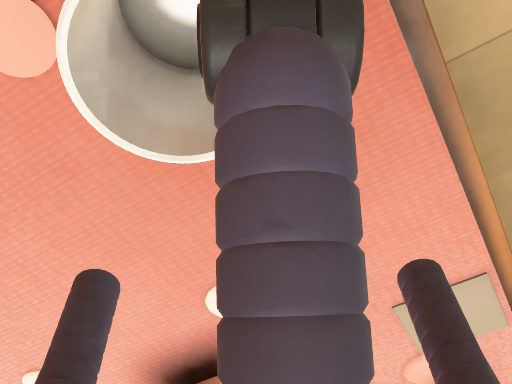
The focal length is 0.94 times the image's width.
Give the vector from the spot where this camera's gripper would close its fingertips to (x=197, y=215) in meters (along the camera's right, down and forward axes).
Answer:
(-0.045, 0.014, 0.229)

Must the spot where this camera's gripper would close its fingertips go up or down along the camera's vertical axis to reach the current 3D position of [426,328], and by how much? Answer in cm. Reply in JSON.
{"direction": "down", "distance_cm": 3.3}

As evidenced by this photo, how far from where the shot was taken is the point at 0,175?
332 mm

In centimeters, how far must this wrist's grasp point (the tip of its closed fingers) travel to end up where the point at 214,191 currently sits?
21.8

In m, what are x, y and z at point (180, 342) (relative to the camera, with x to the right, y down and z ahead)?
(-0.071, 0.142, 0.455)

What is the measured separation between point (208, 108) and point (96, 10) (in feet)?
0.223

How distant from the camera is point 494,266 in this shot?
43.1cm

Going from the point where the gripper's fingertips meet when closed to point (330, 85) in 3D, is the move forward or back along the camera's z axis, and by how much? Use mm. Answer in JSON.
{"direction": "back", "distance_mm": 87}

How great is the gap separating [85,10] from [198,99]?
74 mm

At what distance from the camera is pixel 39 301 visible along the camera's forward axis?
41.3 centimetres

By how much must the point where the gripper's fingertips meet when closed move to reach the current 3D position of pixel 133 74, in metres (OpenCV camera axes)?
(-0.064, -0.064, 0.117)

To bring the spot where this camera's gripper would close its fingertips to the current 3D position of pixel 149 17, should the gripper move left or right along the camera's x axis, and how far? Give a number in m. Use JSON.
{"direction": "left", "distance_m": 0.059}

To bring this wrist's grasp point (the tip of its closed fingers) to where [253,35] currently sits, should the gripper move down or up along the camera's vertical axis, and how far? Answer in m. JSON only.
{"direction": "up", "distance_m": 0.018}

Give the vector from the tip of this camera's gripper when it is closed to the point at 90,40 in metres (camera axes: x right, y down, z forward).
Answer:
(-0.074, -0.070, 0.082)

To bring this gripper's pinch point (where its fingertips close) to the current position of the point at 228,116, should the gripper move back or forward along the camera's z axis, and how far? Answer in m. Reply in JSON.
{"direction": "back", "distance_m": 0.086}

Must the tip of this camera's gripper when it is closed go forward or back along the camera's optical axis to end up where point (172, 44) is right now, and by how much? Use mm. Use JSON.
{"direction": "forward", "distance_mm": 143}

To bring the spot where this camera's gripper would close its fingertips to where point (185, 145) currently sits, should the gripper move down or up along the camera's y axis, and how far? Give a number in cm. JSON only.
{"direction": "up", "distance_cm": 2.5}

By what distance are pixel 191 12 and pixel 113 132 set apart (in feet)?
0.314

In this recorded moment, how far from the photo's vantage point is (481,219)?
395 mm

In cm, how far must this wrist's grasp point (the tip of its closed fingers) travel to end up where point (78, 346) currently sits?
5.9
